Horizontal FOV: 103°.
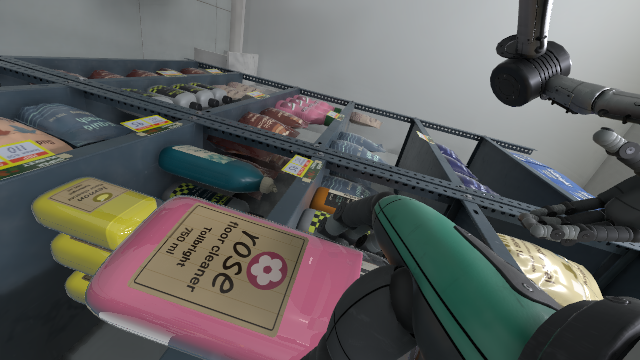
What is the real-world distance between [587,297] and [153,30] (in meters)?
1.786

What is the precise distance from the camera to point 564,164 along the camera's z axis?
175.2 centimetres

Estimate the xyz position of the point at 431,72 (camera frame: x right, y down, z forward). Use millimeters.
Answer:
(741, -715, 1704)

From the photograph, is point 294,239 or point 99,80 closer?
point 294,239

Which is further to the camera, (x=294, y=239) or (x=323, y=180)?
(x=323, y=180)

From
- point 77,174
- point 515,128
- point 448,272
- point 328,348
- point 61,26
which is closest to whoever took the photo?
point 448,272

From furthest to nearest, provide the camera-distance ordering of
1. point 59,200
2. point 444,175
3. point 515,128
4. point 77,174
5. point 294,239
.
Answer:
point 515,128, point 444,175, point 77,174, point 59,200, point 294,239

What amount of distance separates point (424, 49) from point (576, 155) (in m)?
1.244

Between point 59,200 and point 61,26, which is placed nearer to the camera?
point 59,200

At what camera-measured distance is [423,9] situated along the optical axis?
1.578 meters

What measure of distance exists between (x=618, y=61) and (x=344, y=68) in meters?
1.589

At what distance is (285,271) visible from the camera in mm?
162

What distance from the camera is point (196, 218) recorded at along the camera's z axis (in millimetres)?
178

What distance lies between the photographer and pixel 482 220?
478 mm

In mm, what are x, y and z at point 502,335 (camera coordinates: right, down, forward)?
(43, 37, 61)

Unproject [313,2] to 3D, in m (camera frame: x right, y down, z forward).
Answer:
(-0.043, -1.169, 1.689)

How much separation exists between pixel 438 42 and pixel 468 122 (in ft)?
1.867

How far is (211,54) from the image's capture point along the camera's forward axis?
5.102ft

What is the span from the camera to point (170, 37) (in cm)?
137.3

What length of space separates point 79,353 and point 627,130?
269.3 centimetres

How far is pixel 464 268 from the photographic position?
78 mm

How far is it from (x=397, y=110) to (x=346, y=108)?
0.788 m

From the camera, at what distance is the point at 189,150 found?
0.536 metres
